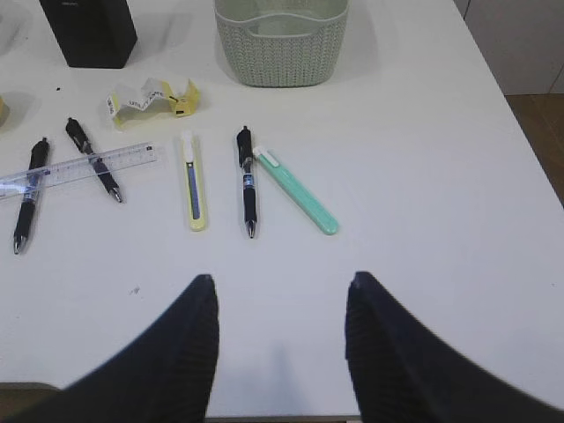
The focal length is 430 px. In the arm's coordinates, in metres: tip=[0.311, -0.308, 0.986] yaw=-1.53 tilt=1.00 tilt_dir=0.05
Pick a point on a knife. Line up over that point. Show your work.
Knife: at (195, 181)
Going straight down, the gripper lands at: (278, 400)
Gap right in the picture ≈ -0.080 m
Gap up in the picture ≈ 0.198 m
Picture right, in the arm's axes = (cos(yaw), sin(yaw)) = (cos(-1.53), sin(-1.53)) = (0.041, -0.999)
Picture up, in the arm's axes = (-sin(yaw), cos(yaw)) = (0.999, 0.041)
Move = gap right × picture right + gap up × picture up = -0.080 × (0.041, -0.999) + 0.198 × (0.999, 0.041) = (0.195, 0.088) m
New position = tip + move = (0.311, -0.308) + (0.195, 0.088) = (0.506, -0.220) m
Length of the move = √(0.195² + 0.088²) = 0.214 m
Lined up before the move (within 0.02 m)? 0.214 ≥ 0.02, so no
